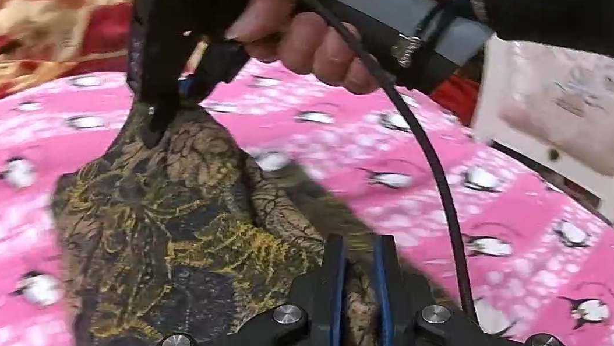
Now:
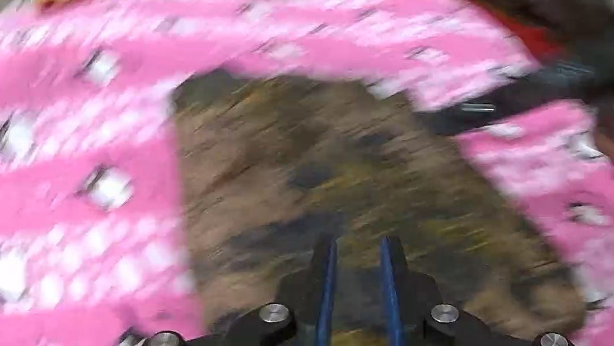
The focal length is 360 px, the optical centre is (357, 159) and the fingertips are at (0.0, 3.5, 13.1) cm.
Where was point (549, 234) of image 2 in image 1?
[448, 275]
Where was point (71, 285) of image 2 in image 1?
out of view
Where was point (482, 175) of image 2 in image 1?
[374, 228]
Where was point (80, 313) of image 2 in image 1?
out of view
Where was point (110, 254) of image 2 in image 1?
out of view
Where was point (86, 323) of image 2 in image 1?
out of view
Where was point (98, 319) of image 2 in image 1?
out of view
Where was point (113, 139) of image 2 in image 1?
[39, 240]
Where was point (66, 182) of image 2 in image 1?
[5, 284]
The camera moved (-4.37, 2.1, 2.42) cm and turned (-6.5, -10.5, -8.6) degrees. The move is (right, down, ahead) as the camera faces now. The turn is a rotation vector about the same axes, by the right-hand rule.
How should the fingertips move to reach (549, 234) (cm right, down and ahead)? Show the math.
Match in image 1: (448, 275)
Lens distortion: too large to triangulate
Depth: about 27.5 cm
Right of the camera: about 16.7 cm
Down from the camera: about 6.5 cm
From the fingertips = (right, down, depth) - fingertips = (16.7, 6.5, 27.5) - (0.0, 3.5, 13.1) = (16.7, 3.0, 14.4) cm
Between the fingers? no
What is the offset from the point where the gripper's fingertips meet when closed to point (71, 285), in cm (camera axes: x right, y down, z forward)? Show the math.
Match in image 1: out of view, so can't triangulate
Depth: about 16.3 cm
Right of the camera: about -18.1 cm
Down from the camera: about 7.9 cm
From the fingertips = (right, down, depth) - fingertips = (-18.1, 7.9, 16.3) - (0.0, 3.5, 13.1) = (-18.1, 4.4, 3.2) cm
Between the fingers? no
